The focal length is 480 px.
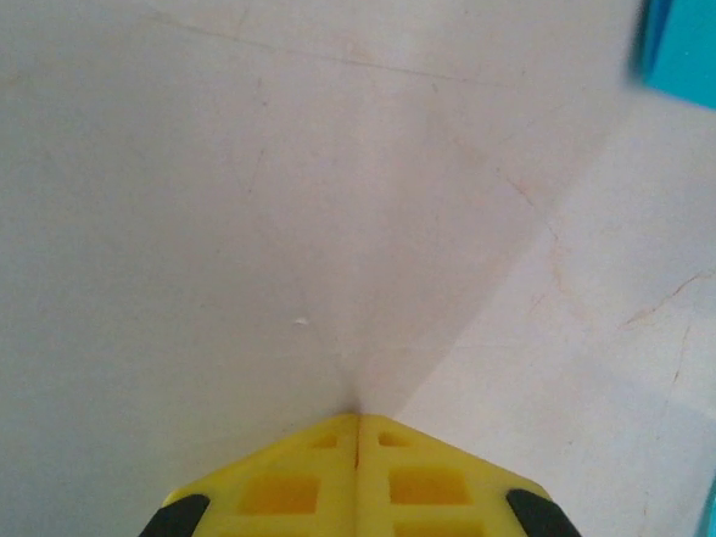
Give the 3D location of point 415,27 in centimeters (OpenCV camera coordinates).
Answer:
(0.9, -3.8, 7.5)

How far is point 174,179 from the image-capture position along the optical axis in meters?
0.064

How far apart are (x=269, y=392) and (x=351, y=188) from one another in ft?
0.122

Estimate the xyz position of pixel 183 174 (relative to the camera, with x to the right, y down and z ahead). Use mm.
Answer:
(-24, -13, 65)

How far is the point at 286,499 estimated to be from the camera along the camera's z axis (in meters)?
0.072

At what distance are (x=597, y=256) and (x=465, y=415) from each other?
5.0 cm

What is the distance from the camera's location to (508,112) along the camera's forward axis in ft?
0.295

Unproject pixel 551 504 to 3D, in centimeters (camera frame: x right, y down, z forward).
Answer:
(2.4, 3.0, 6.1)

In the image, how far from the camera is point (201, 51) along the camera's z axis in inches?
2.41

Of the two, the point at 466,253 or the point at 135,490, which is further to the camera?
the point at 466,253

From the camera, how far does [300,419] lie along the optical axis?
0.087 metres

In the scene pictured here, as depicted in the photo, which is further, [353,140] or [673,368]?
[673,368]

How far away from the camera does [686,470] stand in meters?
0.187

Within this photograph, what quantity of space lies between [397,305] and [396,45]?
4.5cm

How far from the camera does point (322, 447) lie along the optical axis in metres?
0.079

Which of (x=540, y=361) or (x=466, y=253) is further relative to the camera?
(x=540, y=361)

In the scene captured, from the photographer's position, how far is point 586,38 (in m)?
0.094

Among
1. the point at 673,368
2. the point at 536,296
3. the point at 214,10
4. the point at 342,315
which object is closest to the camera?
the point at 214,10

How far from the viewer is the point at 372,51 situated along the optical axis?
0.239 ft

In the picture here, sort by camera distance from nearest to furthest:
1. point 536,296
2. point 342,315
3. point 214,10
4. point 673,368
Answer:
point 214,10
point 342,315
point 536,296
point 673,368

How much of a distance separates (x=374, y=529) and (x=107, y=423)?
1.64 inches

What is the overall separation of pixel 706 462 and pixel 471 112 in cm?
19.4

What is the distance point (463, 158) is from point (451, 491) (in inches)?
2.20
